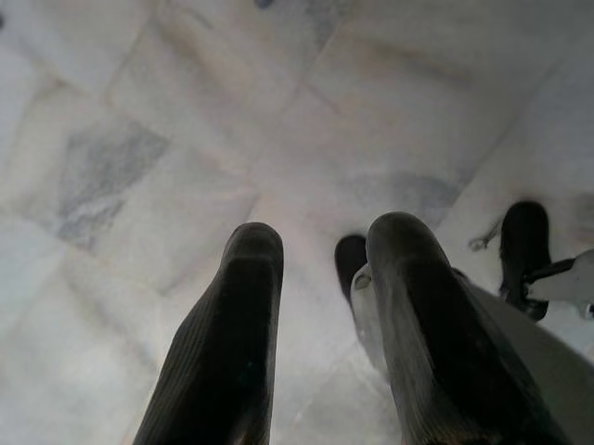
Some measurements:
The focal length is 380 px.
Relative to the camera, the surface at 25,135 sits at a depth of 0.65 metres.
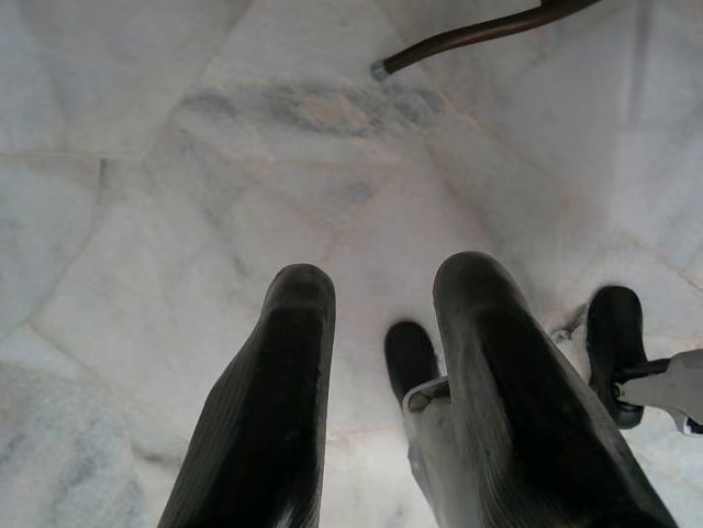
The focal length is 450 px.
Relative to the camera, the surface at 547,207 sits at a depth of 0.63 metres.
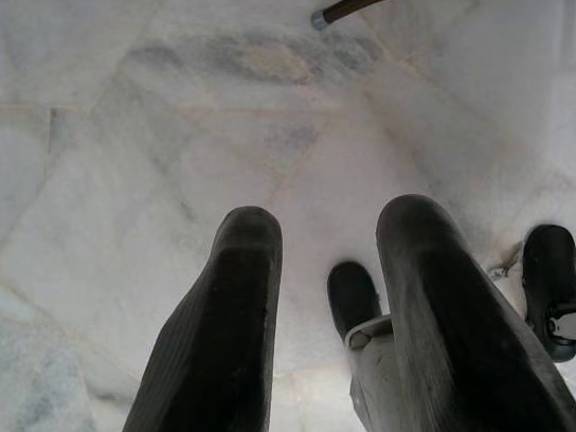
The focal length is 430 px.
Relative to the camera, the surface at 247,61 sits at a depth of 0.65 metres.
